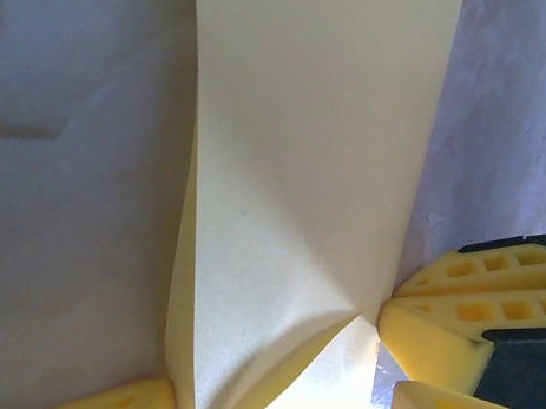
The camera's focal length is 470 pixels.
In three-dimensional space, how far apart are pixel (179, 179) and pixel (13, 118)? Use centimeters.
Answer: They're about 2.9 centimeters apart.
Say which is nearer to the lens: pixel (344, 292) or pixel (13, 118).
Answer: Pixel (13, 118), I think.
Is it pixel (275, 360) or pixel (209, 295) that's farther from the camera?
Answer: That would be pixel (275, 360).
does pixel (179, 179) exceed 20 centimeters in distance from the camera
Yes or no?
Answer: no
